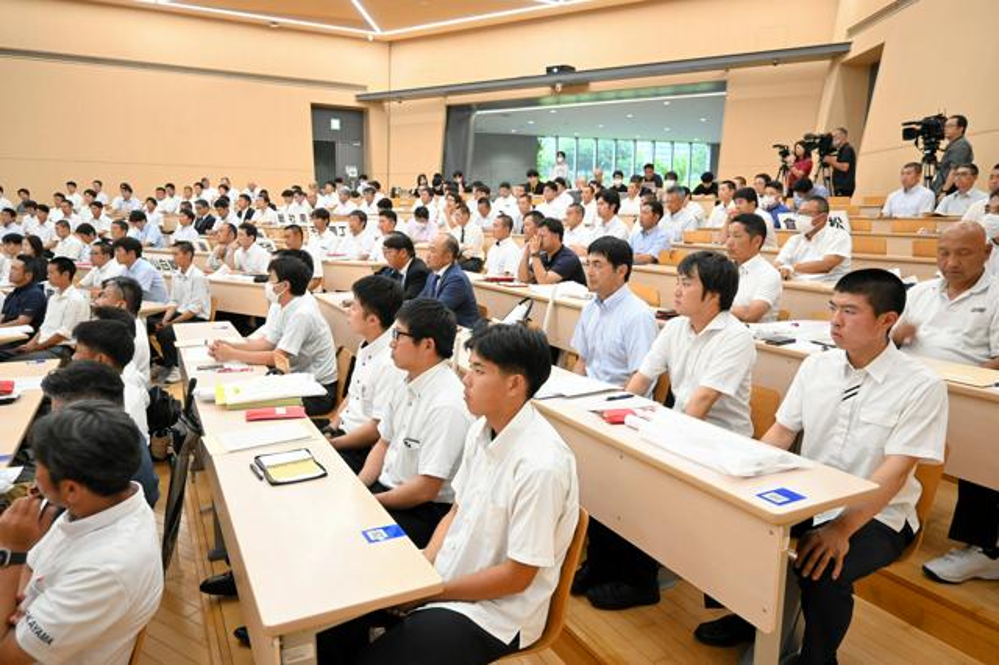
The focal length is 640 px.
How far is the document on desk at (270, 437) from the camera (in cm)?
222.7
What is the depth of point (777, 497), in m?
1.643
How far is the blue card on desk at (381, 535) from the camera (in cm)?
159.3
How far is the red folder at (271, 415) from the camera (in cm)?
248.2
